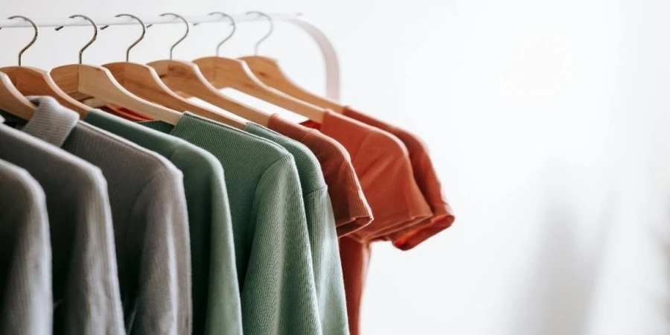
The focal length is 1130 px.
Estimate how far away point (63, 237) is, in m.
1.205
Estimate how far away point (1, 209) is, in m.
1.151
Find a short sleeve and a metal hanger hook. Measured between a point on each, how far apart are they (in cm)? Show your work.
Short sleeve: pixel (387, 186), depth ≈ 167.3 cm
Metal hanger hook: pixel (94, 33), depth ≈ 166.8 cm
Gap across the image ≈ 48.9 cm
Depth gap = 167.3 - 166.8 = 0.5 cm
Straight-line distance = √(gap across the image² + depth gap²) = √(48.9² + 0.5²) = 48.9 cm
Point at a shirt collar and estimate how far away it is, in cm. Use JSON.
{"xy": [50, 120], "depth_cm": 129.3}
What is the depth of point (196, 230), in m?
1.330
